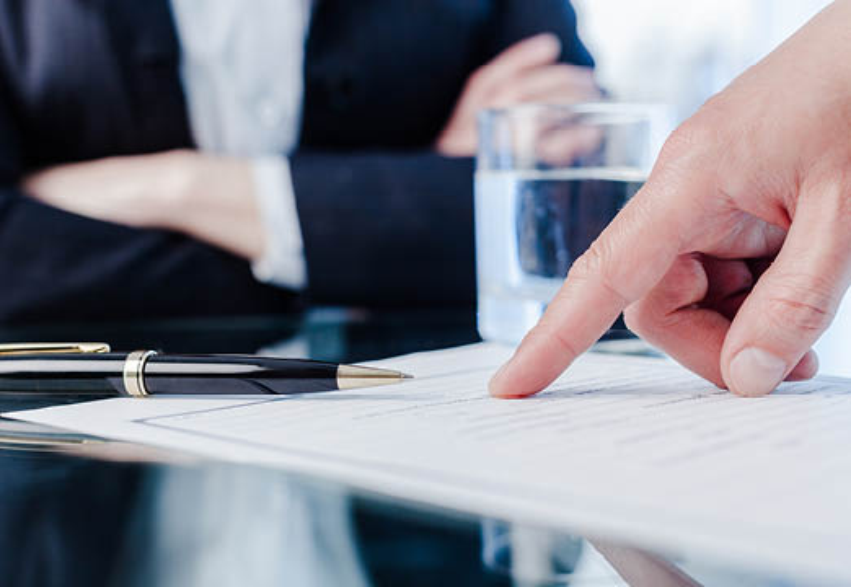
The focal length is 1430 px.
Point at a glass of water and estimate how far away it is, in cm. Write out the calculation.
Pixel: (550, 198)
Endpoints: (480, 333), (607, 103)
Span in the image = √((607 − 480)² + (333 − 103)²) = 263 px
Real span ≈ 10.5 cm
Depth = focal length × real span / span in the image = 1430 × 10.5 / 263 = 57.1 cm
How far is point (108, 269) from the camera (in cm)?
73.0
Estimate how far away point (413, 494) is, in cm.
39.8
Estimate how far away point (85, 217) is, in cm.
73.2
